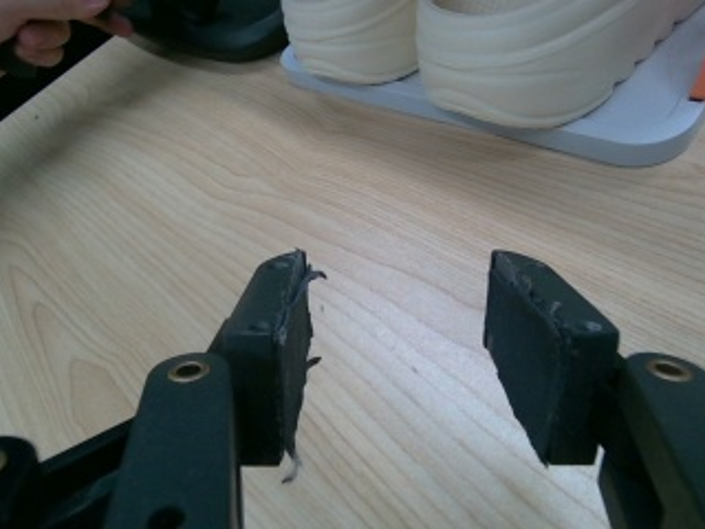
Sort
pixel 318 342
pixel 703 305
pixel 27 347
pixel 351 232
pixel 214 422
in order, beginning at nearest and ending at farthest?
pixel 214 422, pixel 703 305, pixel 318 342, pixel 351 232, pixel 27 347

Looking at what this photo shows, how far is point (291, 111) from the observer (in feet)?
0.972

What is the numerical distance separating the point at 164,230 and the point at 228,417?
0.230m

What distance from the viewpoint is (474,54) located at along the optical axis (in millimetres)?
183

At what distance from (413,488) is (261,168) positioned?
18.8cm

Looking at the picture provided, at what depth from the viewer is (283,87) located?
0.316 meters

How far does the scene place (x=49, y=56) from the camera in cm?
32.1

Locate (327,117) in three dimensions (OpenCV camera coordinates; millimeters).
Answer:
(-15, -86, 281)

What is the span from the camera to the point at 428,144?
24.0cm

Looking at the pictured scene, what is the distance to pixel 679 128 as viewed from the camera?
0.182 metres

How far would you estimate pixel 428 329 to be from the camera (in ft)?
0.596

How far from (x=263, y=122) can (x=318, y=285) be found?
13.8 cm

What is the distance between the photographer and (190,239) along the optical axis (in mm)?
257

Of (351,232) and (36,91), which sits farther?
(36,91)

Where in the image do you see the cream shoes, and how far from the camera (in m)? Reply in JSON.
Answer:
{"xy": [487, 51], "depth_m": 0.179}

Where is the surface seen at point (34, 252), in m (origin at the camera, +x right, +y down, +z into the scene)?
(-0.197, -0.008, 0.298)

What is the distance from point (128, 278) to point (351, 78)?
0.160 metres

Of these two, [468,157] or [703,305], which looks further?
[468,157]
